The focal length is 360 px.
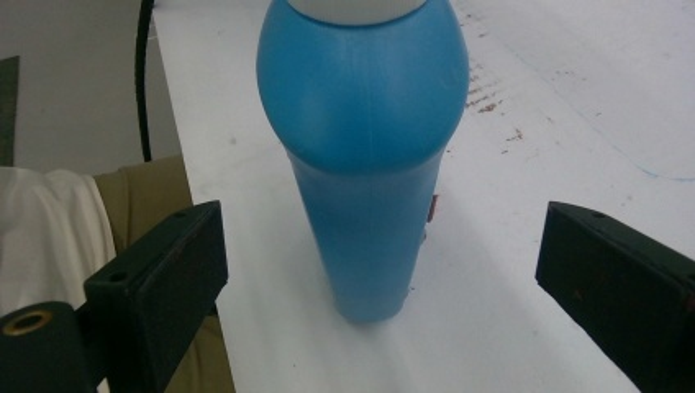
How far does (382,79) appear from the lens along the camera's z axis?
7.1 cm

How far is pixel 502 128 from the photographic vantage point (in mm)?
277

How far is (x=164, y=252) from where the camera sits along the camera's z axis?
0.068 m

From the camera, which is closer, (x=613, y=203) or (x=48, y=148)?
(x=613, y=203)

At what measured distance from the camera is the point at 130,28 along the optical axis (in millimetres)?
1747

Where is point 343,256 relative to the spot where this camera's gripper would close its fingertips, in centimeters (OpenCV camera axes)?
(-1.0, 1.4, 1.0)

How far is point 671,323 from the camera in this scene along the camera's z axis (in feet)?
0.200

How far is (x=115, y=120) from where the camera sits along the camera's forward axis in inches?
56.36

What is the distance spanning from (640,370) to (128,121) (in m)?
1.673

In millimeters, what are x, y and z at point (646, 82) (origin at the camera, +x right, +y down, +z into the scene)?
(249, -94, 294)

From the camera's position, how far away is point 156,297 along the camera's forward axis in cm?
6.3

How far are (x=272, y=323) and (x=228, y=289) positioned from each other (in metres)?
0.037

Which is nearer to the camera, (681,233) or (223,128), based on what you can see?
(681,233)

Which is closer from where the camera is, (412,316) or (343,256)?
(343,256)

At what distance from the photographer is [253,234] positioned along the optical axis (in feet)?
0.795

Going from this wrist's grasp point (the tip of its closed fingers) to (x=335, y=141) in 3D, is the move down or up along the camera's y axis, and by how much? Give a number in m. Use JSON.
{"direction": "up", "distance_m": 0.018}

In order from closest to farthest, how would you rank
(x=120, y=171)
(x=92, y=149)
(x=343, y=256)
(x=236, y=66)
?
1. (x=343, y=256)
2. (x=236, y=66)
3. (x=120, y=171)
4. (x=92, y=149)

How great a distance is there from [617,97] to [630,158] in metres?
0.062

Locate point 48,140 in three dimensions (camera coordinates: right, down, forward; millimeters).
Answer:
(-1180, -221, 1397)

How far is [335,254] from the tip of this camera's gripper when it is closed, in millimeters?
23

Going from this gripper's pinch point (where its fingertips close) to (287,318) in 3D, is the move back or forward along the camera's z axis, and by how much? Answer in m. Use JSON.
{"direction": "forward", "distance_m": 0.101}

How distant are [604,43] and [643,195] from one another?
0.163m

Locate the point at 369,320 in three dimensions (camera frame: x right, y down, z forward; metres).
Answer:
(0.012, 0.068, 0.195)

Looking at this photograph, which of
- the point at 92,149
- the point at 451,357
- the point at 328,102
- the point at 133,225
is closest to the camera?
the point at 328,102

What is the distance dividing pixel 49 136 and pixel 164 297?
1779 millimetres

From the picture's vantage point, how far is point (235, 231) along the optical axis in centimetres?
24.5
